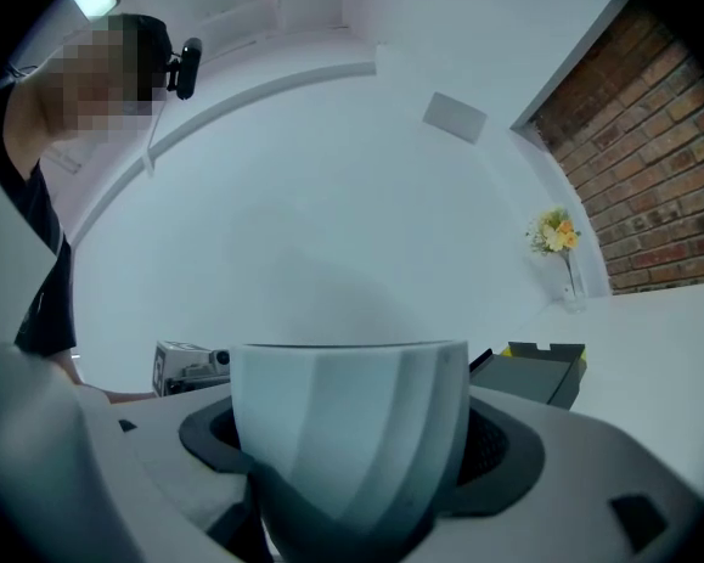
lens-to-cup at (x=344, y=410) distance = 2.1in
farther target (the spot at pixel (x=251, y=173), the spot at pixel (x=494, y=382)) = the spot at pixel (x=251, y=173)
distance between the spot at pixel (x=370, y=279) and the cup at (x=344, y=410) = 16.5in
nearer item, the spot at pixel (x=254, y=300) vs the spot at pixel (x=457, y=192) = the spot at pixel (x=254, y=300)
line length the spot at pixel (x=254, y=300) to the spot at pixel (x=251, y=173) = 16.5in
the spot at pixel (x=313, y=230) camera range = 19.1in
